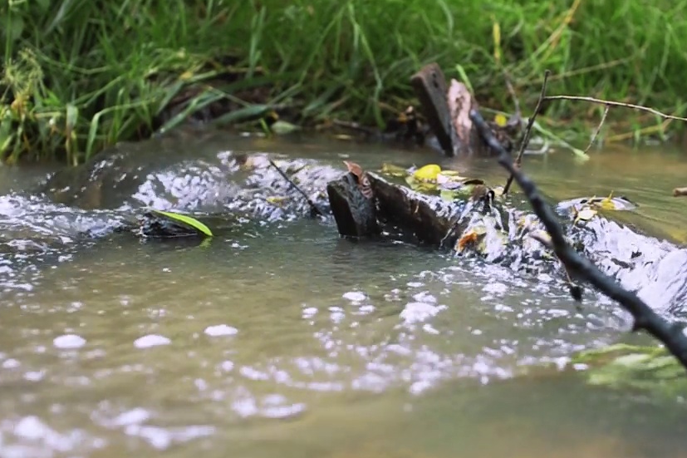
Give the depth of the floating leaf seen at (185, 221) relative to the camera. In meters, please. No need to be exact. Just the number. 1.6
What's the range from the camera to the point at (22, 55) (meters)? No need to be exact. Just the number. 2.1
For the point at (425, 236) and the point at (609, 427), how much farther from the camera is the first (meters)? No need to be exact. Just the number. 0.6
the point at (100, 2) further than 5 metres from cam No.
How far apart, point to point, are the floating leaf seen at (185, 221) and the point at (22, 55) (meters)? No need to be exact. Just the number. 0.8
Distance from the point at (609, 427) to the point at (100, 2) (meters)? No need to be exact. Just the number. 1.7
